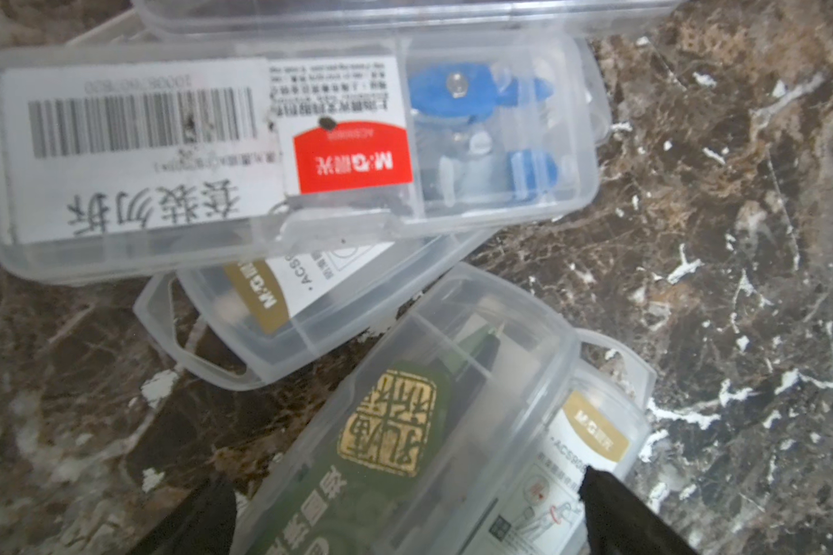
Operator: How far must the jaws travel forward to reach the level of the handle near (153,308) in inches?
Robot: 1.1 inches
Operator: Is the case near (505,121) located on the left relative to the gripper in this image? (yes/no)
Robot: no
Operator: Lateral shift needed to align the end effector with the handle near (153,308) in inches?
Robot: 2.7 inches to the left
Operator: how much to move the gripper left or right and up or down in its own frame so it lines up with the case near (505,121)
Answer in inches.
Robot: 0.9 inches to the right, then 3.0 inches up
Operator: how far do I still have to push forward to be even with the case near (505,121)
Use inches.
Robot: 1.4 inches
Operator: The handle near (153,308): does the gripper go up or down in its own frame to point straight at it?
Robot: up
